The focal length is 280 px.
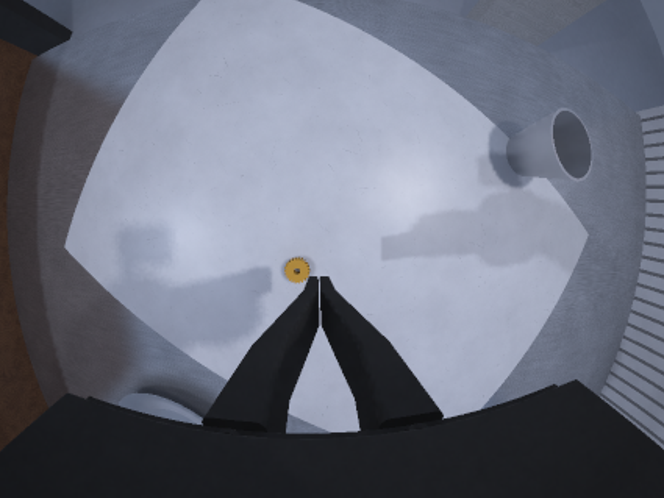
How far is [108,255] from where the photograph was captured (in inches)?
10.38

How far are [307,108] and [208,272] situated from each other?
0.198 metres

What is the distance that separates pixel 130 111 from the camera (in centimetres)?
24.0

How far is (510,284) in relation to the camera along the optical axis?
0.962 ft

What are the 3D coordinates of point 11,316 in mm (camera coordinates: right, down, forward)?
(-582, 133, 250)

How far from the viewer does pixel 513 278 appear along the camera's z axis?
0.292m

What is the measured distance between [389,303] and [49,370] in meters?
0.605

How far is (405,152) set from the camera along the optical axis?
0.869 feet

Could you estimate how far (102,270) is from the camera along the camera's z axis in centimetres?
26.6

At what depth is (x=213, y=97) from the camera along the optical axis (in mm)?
246

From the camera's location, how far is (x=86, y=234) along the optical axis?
0.258 meters

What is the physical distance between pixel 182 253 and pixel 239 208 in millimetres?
83

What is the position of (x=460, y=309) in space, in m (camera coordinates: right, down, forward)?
(0.148, 0.070, 0.293)

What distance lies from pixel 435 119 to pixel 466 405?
1.206 feet
